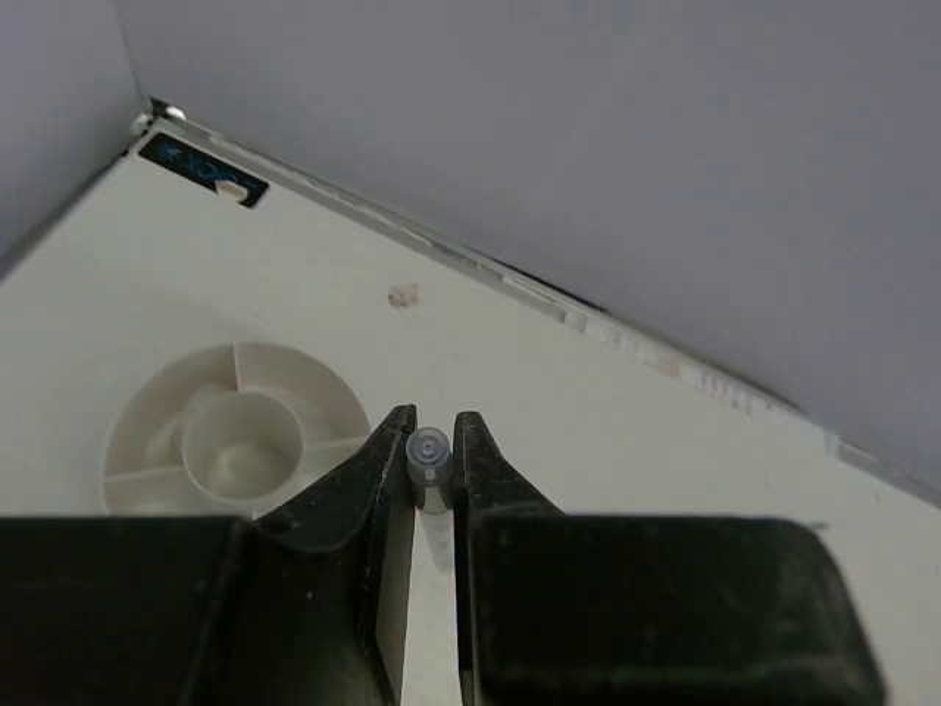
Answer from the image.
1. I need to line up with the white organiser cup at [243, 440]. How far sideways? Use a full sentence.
Laterally, the white organiser cup at [243, 440] lies away from the gripper tips by 120 millimetres left.
